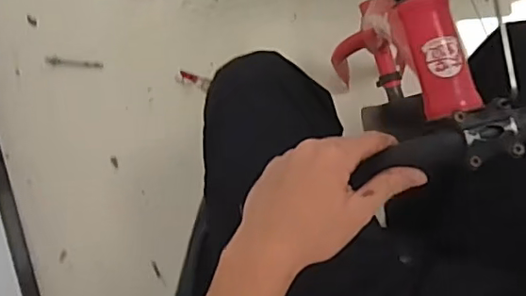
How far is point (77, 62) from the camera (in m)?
1.083
